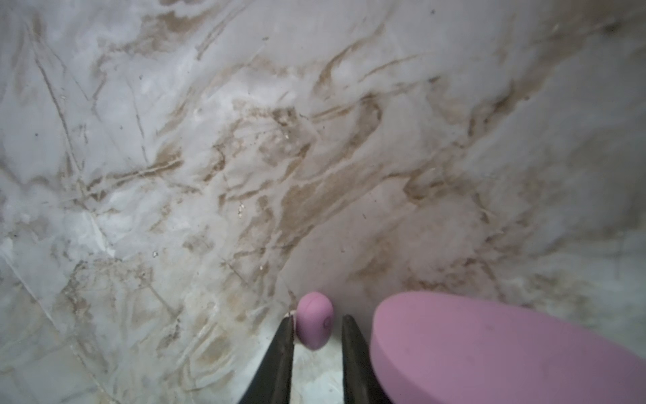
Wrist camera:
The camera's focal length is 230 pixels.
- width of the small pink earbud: 0.6 inches
